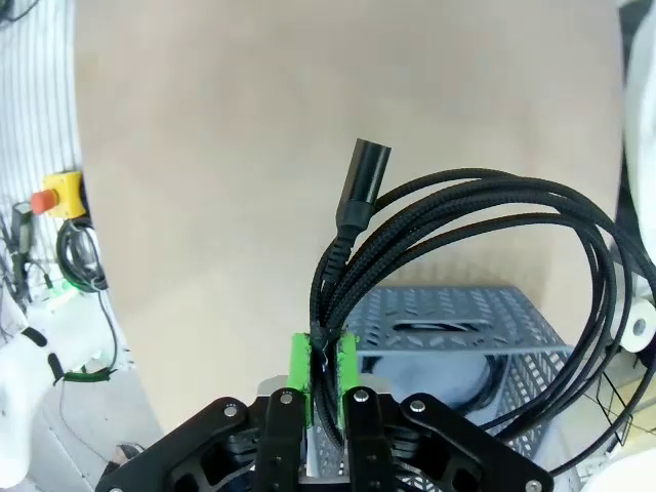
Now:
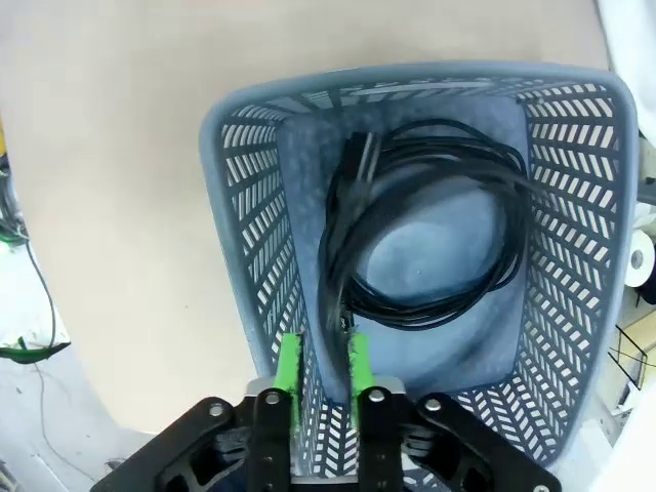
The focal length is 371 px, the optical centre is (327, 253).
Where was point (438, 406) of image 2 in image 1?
on the gripper
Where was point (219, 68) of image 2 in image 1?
[295, 244]
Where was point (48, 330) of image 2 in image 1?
[109, 355]
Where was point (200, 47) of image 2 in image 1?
[280, 224]
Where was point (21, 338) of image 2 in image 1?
[83, 366]
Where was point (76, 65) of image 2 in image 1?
[167, 203]
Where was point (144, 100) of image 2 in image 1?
[231, 253]
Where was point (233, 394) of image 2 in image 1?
hidden
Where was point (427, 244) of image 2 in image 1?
[430, 378]
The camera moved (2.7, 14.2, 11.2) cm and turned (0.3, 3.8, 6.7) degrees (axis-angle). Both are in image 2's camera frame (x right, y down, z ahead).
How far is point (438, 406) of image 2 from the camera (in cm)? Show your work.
Match in image 1: it moves with the camera, so can't triangulate
Estimated depth ≈ 9.5 cm
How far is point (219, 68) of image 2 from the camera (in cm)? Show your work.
Match in image 1: (295, 244)
Lens distortion: too large to triangulate
Estimated depth ≈ 25.4 cm
